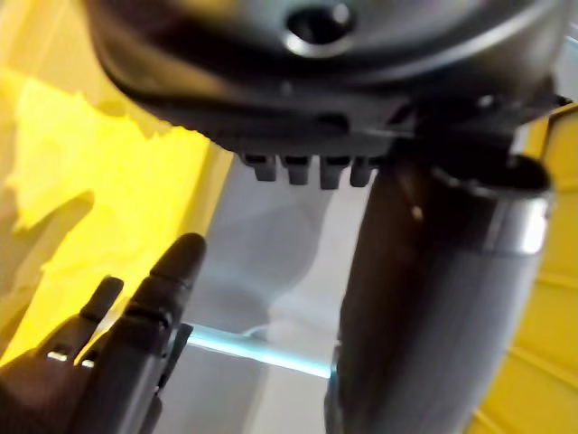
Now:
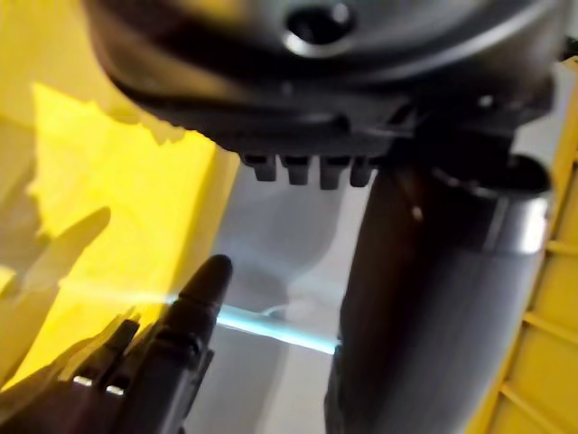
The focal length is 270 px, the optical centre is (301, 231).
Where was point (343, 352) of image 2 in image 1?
on the gripper
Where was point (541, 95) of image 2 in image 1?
on the gripper
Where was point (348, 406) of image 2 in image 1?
on the gripper
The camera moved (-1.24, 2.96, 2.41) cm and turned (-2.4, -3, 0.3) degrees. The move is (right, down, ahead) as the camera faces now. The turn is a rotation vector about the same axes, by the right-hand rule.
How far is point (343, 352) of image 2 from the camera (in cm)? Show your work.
In image 1: it moves with the camera, so can't triangulate
Depth ~ 7.4 cm
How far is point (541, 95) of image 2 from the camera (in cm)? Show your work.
In image 1: it moves with the camera, so can't triangulate
Depth ~ 4.8 cm
